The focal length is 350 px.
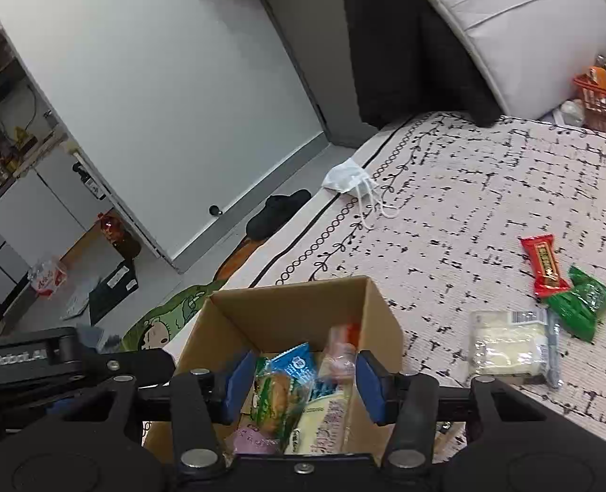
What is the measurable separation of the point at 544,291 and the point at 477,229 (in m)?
0.108

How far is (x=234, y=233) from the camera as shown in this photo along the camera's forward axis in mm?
1401

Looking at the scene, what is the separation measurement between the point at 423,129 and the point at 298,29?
1.034 meters

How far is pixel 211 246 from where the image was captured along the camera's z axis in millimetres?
1405

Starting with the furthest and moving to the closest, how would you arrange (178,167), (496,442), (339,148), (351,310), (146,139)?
(339,148)
(178,167)
(146,139)
(351,310)
(496,442)

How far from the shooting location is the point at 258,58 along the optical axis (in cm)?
130.2

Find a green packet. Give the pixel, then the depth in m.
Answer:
(585, 303), 0.198 m

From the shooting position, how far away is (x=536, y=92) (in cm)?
38.9

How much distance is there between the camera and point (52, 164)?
1856 mm

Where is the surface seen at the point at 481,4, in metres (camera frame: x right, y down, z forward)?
(0.246, -0.342, 0.361)

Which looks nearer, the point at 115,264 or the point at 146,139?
the point at 146,139

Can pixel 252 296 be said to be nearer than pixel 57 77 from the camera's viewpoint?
Yes

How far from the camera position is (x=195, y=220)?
4.468ft

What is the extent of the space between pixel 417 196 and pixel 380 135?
0.583ft

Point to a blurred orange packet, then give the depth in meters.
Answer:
(342, 343), 0.262 meters

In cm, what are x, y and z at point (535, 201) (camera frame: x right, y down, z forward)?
(24.6, -5.2, 31.5)

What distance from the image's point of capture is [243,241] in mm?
1328

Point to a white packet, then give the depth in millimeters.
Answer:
(512, 346), 217 millimeters

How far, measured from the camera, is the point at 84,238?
6.867ft

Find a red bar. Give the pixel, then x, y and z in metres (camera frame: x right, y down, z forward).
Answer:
[545, 265], at (0.207, 0.013, 0.250)

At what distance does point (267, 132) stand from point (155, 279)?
0.789 metres
